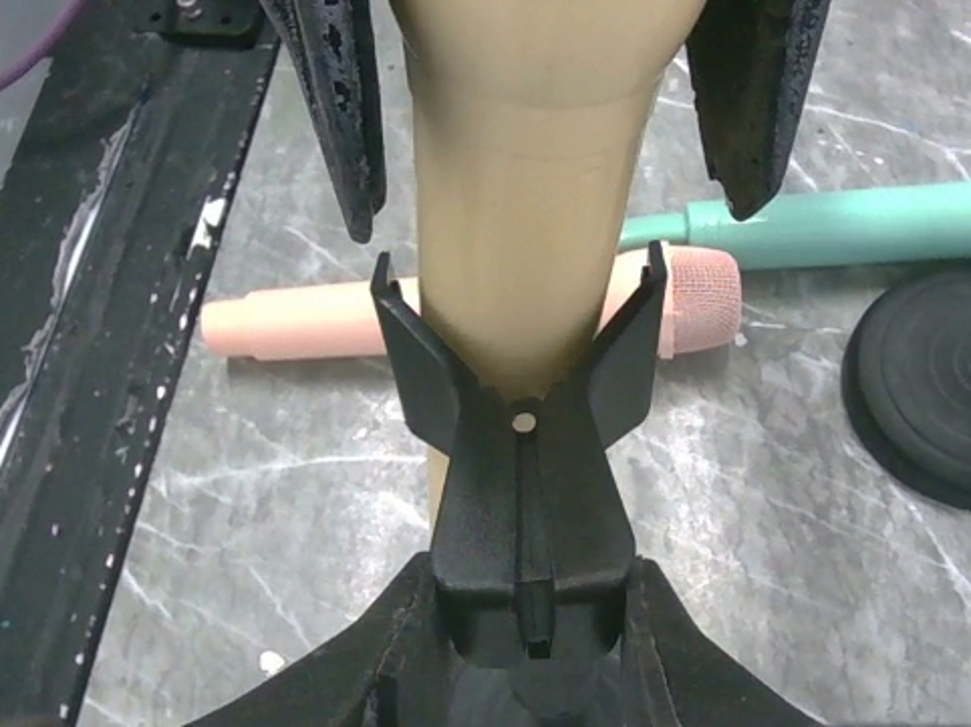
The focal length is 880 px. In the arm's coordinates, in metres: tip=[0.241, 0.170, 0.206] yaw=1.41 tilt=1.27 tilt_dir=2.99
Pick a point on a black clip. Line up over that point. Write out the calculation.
Black clip: at (534, 532)
Where the gripper would land: (538, 583)
Offset right in the image ≈ 0.002 m
Offset up in the image ≈ 0.001 m
Image right, in the arm's axes = (cos(yaw), sin(yaw)) = (cos(1.41), sin(1.41)) = (0.160, 0.987)
Image up, in the arm's axes = (-sin(yaw), cos(yaw)) = (-0.987, 0.160)
Move = offset right × image right + offset up × image up = 0.002 × (0.160, 0.987) + 0.001 × (-0.987, 0.160) = (-0.001, 0.002) m
Target = tip + move = (0.241, 0.170) + (-0.001, 0.002) = (0.240, 0.172) m
Length of the move = √((-0.001)² + 0.002²) = 0.002 m
Lined up to begin with (within 0.02 m)? 0.002 < 0.02, so yes
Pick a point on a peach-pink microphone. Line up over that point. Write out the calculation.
Peach-pink microphone: at (315, 321)
Where the gripper would land: (538, 583)
Offset right in the image ≈ -0.111 m
Offset up in the image ≈ 0.166 m
Image right, in the arm's axes = (cos(yaw), sin(yaw)) = (cos(1.41), sin(1.41)) = (0.160, 0.987)
Image up, in the arm's axes = (-sin(yaw), cos(yaw)) = (-0.987, 0.160)
Move = offset right × image right + offset up × image up = -0.111 × (0.160, 0.987) + 0.166 × (-0.987, 0.160) = (-0.182, -0.083) m
Target = tip + move = (0.241, 0.170) + (-0.182, -0.083) = (0.059, 0.087) m
Length of the move = √((-0.182)² + (-0.083)²) = 0.200 m
Lined up to begin with (within 0.02 m)? 0.200 ≥ 0.02, so no
